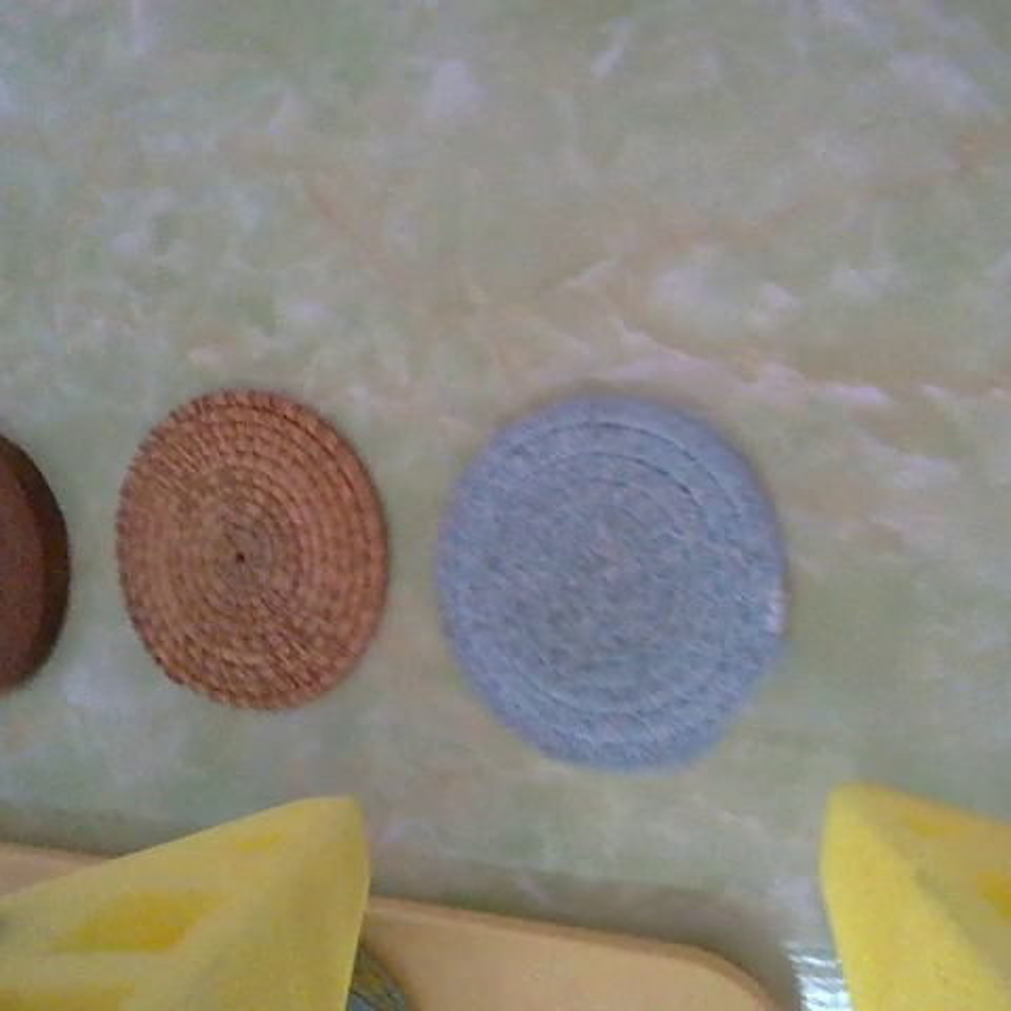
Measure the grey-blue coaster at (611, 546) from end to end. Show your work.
Real size ~ 10.9 cm
Opposite edges: (610, 397), (610, 767)
Size in pixels = 767 - 397 = 370 px
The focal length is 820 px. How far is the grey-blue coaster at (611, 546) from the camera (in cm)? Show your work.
Distance = focal length * real size / size in pixels = 820 * 10.9 / 370 = 24.2 cm
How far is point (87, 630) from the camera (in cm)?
30.2
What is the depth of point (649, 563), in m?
0.234
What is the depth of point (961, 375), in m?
0.212
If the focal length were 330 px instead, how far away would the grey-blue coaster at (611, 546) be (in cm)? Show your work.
Distance = focal length * real size / size in pixels = 330 * 10.9 / 370 = 9.7 cm
